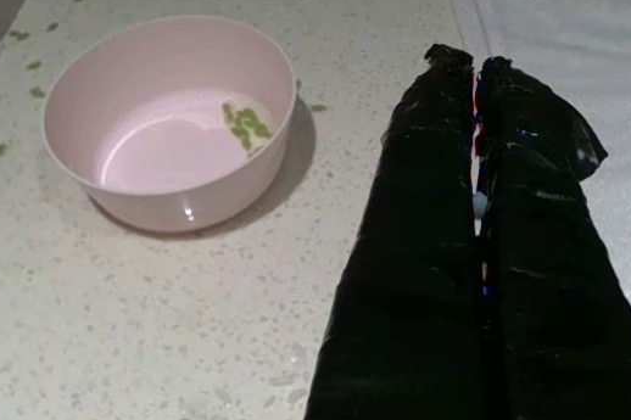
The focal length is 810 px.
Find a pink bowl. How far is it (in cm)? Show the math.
Location: (143, 141)
Edges: (95, 200), (262, 33)
Size in the image = sqrt((262 - 95)^2 + (200 - 33)^2) = 236 px
Actual size ≈ 11.6 cm
Distance = focal length * actual size / size in the image = 810 * 11.6 / 236 = 39.8 cm
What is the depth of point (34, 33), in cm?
47.1
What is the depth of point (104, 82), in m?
0.40
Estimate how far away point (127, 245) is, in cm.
37.4
